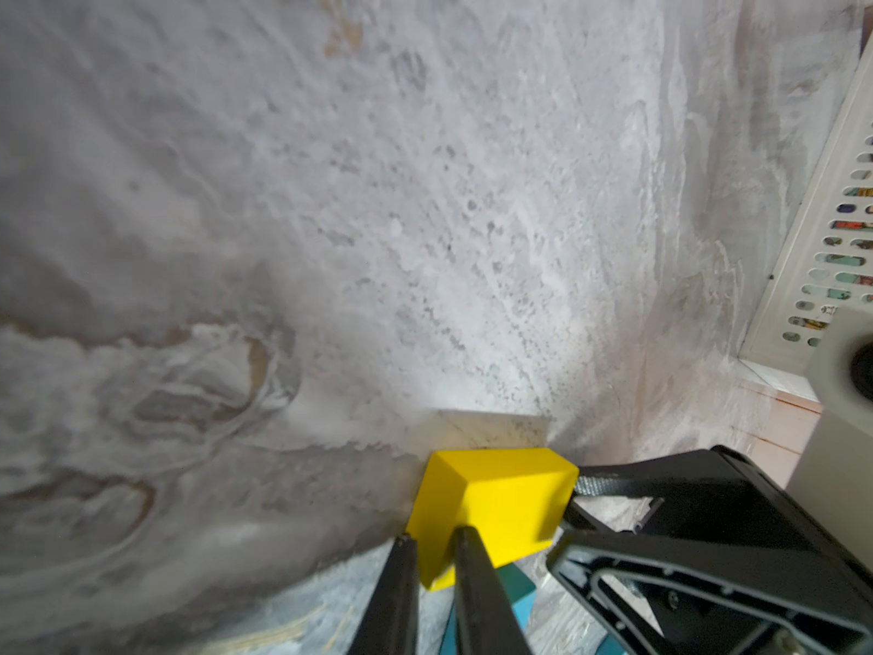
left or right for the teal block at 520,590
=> right
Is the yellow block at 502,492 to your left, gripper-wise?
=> no
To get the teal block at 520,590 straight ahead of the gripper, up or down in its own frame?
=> down
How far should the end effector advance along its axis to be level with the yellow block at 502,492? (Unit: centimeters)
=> about 0.9 centimeters
